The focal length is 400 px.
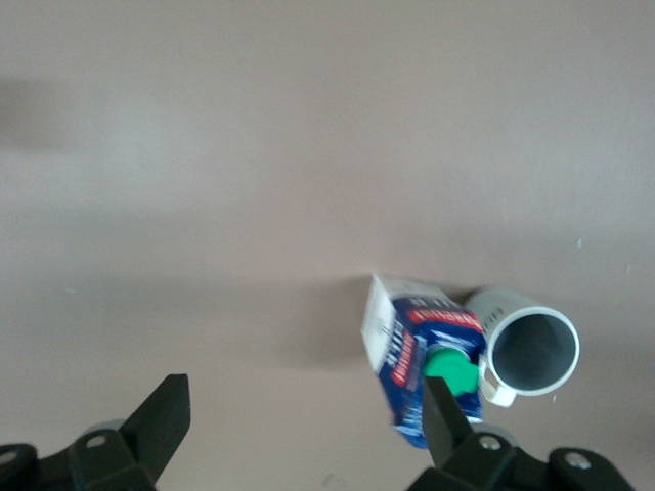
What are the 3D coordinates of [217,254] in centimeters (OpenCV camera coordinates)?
(-12.7, 0.5, 44.5)

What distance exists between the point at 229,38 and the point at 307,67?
86 mm

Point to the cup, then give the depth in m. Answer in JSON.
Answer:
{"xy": [530, 352], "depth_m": 0.404}

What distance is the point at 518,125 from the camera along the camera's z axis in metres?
0.419

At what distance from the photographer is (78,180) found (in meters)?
0.436

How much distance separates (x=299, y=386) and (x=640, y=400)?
39.9 cm

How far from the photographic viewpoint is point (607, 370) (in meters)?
0.455

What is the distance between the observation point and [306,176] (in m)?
0.431

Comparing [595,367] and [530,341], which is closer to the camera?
[530,341]

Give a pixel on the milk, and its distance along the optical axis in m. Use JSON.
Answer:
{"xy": [410, 354], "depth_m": 0.288}

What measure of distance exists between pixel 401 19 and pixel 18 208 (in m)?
0.466

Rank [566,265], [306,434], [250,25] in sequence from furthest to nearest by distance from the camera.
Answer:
[306,434]
[566,265]
[250,25]

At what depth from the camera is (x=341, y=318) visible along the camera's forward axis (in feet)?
1.485

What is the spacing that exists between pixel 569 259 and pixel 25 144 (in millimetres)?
614

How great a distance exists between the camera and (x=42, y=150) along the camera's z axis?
0.432m

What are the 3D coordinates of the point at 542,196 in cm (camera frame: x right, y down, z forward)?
(23.1, -5.8, 42.9)

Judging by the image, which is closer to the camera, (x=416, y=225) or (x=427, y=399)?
(x=427, y=399)

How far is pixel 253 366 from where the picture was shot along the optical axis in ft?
1.519

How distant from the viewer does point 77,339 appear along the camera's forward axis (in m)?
0.463
